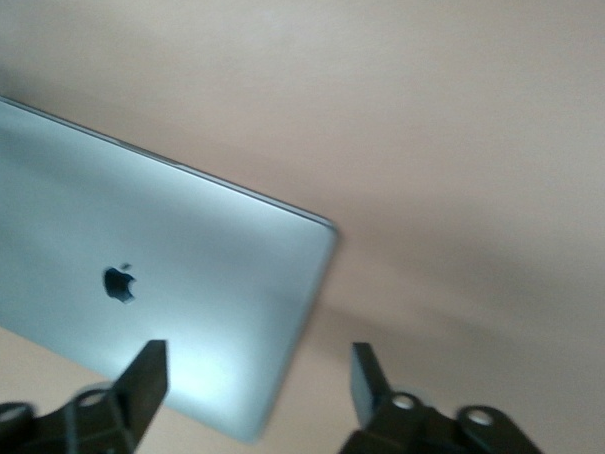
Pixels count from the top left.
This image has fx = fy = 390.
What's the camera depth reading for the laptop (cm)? About 31.6 centimetres
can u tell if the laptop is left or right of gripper Left
